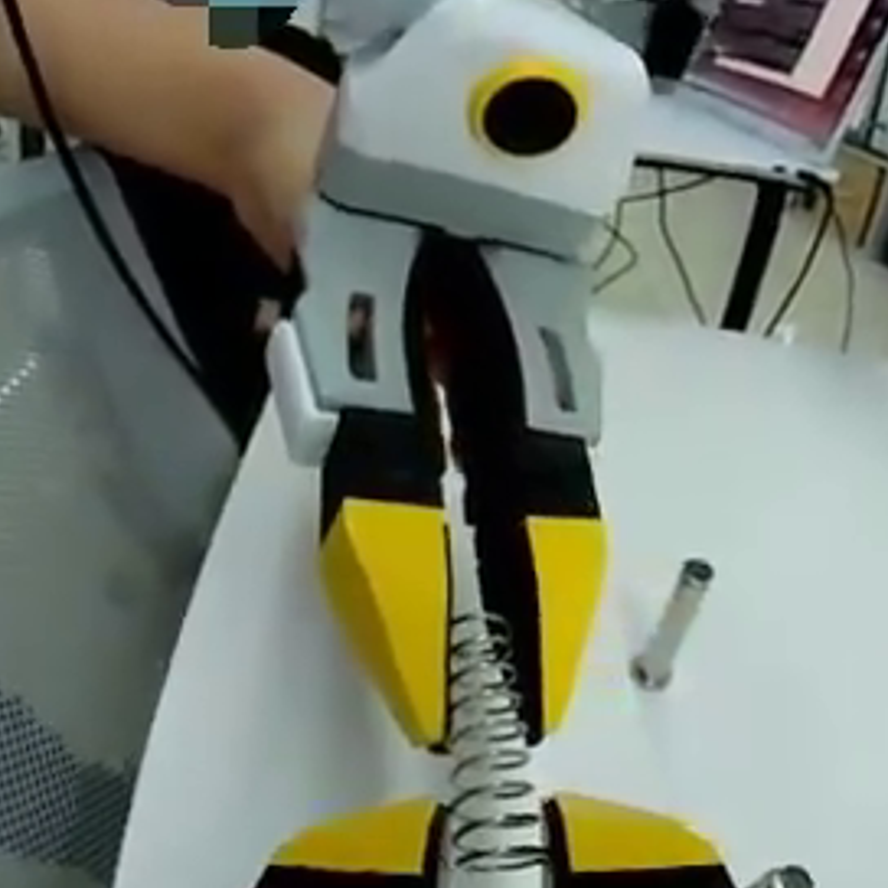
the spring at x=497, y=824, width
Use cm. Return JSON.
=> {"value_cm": 1.5}
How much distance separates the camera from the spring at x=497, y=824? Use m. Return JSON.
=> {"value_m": 0.121}
